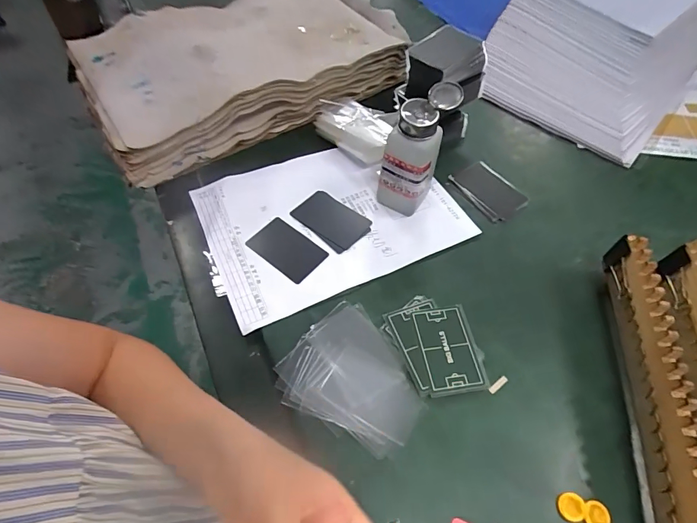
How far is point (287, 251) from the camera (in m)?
0.463
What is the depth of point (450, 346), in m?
0.394
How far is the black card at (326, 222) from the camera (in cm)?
48.8
